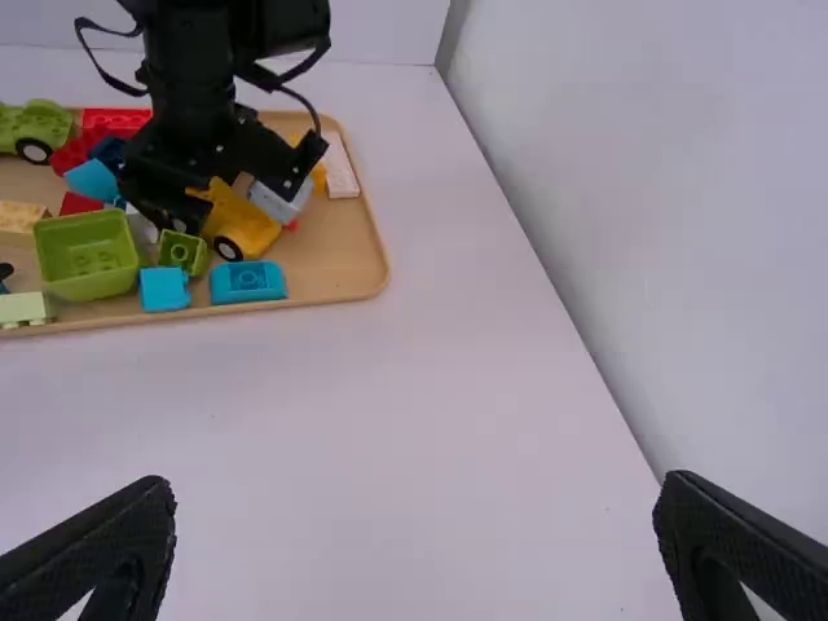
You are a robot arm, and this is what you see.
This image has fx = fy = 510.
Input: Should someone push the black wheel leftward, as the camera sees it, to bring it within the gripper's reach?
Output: no
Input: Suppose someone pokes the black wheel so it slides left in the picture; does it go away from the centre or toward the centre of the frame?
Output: away from the centre
